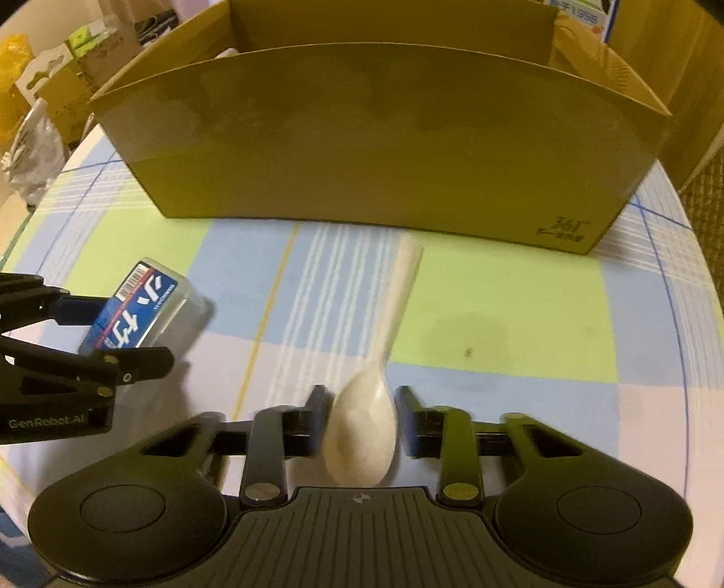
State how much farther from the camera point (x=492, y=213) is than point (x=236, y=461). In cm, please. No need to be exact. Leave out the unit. 4
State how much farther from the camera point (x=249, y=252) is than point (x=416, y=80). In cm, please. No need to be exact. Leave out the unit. 10
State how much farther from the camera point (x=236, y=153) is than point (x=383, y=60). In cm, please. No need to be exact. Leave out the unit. 6
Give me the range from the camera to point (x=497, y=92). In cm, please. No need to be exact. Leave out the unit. 12
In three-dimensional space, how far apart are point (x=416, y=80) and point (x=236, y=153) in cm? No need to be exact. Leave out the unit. 11
